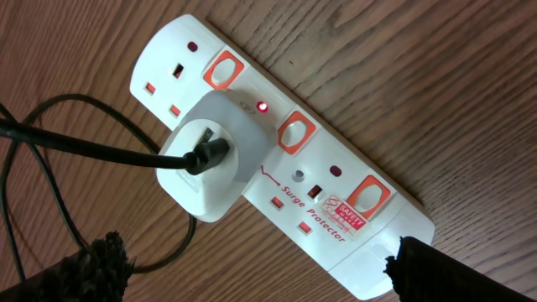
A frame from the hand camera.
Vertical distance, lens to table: 17.3 cm
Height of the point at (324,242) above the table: 2.6 cm
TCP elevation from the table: 9.4 cm
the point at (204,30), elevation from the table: 1.9 cm
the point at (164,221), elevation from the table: 0.0 cm
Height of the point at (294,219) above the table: 2.6 cm
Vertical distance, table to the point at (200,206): 5.9 cm
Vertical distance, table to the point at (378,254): 2.6 cm
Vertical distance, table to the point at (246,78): 2.2 cm
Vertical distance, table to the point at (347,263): 2.6 cm
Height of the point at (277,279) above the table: 0.0 cm
